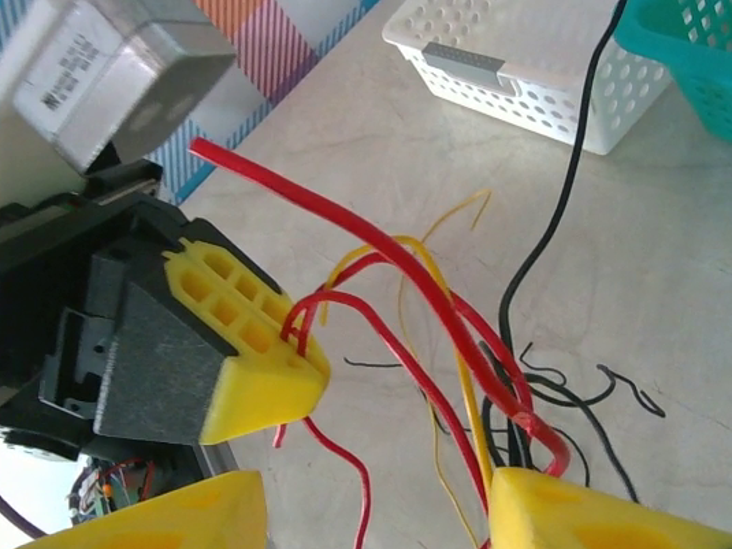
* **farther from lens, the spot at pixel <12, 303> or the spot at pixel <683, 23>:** The spot at pixel <683, 23>.
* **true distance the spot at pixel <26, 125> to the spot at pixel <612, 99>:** 13.0 inches.
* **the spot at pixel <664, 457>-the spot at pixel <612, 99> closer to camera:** The spot at pixel <664, 457>.
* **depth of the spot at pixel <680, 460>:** 10.6 inches.
